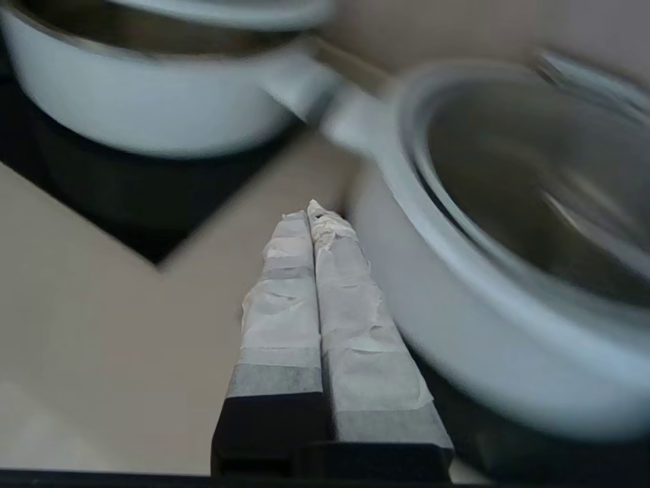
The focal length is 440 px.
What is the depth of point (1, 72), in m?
0.47
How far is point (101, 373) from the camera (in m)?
0.29
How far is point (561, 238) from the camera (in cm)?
37.5
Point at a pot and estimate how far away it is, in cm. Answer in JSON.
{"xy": [145, 78], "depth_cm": 35.2}
